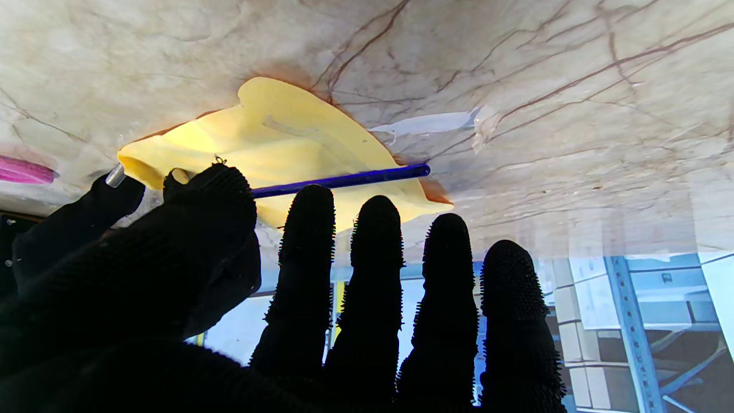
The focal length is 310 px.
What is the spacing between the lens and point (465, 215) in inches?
9.59

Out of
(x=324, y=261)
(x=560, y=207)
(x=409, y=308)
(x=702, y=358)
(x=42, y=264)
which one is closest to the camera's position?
(x=324, y=261)

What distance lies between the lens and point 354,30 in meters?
0.08

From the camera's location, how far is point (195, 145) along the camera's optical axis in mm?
148

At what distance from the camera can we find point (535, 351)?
0.332ft

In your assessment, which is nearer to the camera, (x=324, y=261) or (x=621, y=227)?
(x=324, y=261)

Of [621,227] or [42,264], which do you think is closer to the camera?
[42,264]

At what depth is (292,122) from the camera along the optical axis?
125 millimetres

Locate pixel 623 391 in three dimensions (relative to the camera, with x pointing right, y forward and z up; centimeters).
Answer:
(28.6, 33.4, -18.8)

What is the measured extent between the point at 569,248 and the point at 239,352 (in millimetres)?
742

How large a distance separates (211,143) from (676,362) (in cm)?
47.3

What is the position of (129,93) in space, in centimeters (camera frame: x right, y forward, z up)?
(-8.5, 11.5, 4.6)

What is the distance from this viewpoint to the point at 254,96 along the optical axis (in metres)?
0.11

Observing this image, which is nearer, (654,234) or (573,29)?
(573,29)

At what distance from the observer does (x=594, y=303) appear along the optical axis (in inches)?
14.85

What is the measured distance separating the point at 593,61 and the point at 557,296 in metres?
0.39

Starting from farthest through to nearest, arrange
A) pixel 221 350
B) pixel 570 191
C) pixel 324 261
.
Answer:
pixel 221 350
pixel 570 191
pixel 324 261

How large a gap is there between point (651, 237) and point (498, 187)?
0.21 metres

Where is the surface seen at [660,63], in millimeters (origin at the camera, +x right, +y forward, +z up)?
(87, 89, 44)

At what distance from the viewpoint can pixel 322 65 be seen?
0.10 meters

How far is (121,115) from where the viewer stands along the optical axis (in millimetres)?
130

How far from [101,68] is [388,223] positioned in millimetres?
112
